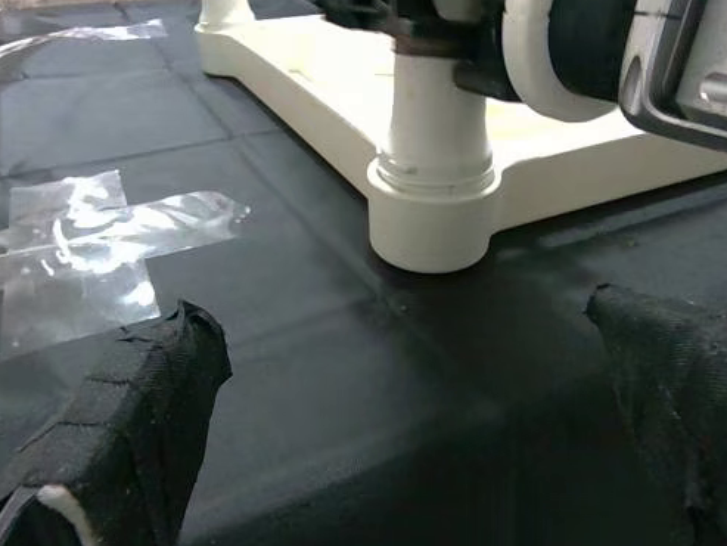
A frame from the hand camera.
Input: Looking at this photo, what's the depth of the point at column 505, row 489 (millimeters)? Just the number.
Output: 179
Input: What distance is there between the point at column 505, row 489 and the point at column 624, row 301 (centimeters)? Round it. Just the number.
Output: 10
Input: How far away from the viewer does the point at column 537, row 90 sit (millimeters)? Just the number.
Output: 166
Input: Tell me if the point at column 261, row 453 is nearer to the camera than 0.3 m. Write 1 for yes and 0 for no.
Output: 1
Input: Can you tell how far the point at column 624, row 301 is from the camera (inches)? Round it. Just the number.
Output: 4
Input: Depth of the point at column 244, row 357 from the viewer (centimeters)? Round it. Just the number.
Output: 20
